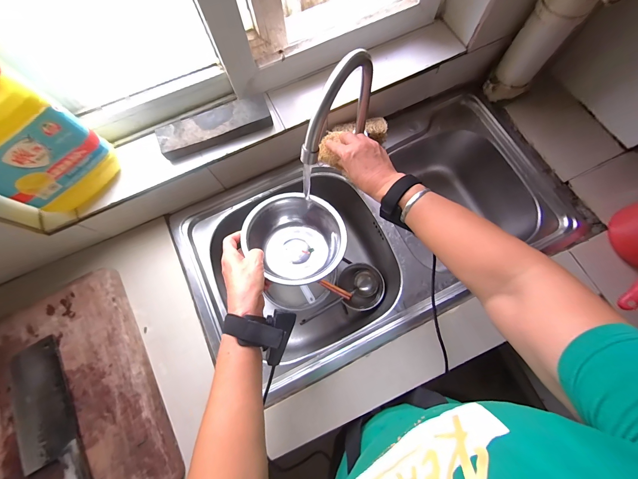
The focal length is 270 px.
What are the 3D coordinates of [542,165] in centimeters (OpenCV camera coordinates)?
(46.9, -15.5, 56.7)

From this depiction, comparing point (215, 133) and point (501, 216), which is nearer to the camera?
point (215, 133)

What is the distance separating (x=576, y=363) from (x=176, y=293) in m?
0.572

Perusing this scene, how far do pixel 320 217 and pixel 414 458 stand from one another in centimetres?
34.3

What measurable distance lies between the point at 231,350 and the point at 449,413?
0.782 ft

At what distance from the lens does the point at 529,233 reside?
58.5cm

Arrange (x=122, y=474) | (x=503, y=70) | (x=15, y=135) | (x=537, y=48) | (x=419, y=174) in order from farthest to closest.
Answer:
(x=419, y=174) > (x=503, y=70) > (x=537, y=48) > (x=122, y=474) > (x=15, y=135)

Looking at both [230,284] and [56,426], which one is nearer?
[230,284]

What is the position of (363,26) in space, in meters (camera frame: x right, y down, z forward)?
(0.081, -0.388, 0.492)

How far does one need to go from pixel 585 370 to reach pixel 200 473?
342 millimetres

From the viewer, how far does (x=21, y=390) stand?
44.8 centimetres

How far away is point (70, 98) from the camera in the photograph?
17.98 inches

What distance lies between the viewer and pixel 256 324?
0.323 meters

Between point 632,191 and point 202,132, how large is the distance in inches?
33.81

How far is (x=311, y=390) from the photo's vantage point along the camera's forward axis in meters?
0.480

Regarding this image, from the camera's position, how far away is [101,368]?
0.463 meters

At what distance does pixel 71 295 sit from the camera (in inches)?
19.55

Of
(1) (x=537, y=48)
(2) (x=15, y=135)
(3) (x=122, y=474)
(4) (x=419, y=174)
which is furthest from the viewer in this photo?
(4) (x=419, y=174)

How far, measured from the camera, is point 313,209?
1.576 ft

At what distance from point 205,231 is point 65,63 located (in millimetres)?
342

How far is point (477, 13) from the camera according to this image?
491mm

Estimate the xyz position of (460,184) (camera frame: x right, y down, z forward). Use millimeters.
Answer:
(378, -147, 725)

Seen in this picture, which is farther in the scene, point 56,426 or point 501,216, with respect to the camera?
point 501,216
